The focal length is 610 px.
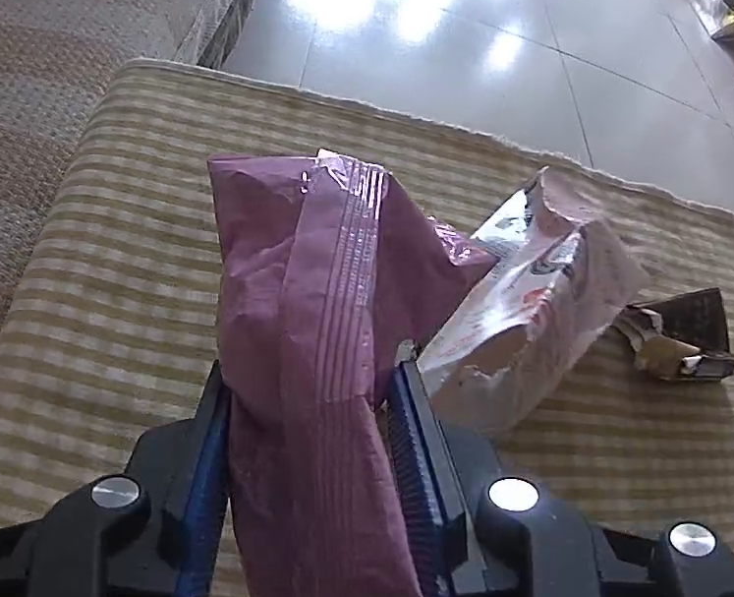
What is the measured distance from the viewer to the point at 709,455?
0.27 m

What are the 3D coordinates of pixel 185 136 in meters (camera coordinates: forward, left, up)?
(0.274, 0.087, 0.077)

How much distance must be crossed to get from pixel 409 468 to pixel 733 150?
1.69m

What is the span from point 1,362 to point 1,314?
8.0cm

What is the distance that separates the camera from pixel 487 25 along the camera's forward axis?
130.9cm

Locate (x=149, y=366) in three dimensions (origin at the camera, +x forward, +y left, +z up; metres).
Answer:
(0.214, 0.080, -0.026)

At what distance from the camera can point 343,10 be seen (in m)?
1.17

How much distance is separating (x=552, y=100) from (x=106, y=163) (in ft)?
3.77

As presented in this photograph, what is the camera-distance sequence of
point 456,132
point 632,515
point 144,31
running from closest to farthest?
1. point 632,515
2. point 456,132
3. point 144,31

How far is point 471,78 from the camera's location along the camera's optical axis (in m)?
1.16

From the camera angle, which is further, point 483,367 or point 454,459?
point 483,367

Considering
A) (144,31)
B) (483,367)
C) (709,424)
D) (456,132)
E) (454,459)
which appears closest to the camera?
(454,459)

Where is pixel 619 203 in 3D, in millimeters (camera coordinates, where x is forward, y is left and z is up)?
(349, -157, 55)

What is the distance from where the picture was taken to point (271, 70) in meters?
1.00

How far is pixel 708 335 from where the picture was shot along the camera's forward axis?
0.29 meters

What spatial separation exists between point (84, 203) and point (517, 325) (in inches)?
7.19

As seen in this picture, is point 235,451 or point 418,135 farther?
point 418,135

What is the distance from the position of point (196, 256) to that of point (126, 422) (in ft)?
0.26

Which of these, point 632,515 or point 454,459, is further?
point 632,515

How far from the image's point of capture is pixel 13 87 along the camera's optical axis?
329 millimetres

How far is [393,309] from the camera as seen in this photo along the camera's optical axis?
0.12 m

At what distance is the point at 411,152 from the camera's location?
1.032ft

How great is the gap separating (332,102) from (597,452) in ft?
0.73
